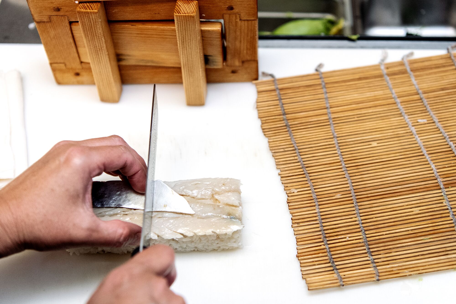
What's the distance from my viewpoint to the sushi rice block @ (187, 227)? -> ~65.6 centimetres
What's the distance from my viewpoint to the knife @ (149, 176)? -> ~64.1 centimetres
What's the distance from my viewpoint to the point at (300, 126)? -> ~77.0 centimetres
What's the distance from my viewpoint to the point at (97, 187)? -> ~67.7 centimetres
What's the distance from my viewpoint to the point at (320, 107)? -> ~78.4 centimetres
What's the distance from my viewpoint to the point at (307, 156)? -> ~74.1 centimetres
